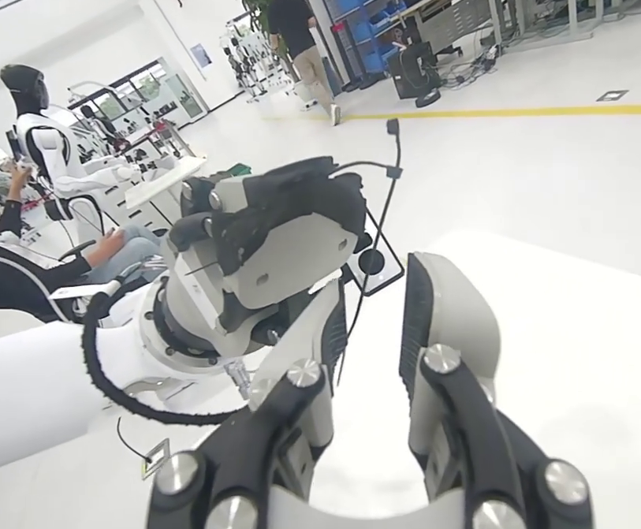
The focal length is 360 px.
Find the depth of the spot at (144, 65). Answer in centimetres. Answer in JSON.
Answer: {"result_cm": 559}
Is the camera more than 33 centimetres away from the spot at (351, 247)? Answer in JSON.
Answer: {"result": false}
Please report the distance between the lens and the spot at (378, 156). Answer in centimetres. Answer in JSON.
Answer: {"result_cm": 276}
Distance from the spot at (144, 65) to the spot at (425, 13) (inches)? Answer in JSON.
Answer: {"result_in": 163}
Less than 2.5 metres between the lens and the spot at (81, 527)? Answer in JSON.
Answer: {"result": true}
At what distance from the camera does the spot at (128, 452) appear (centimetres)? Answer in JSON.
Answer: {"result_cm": 165}
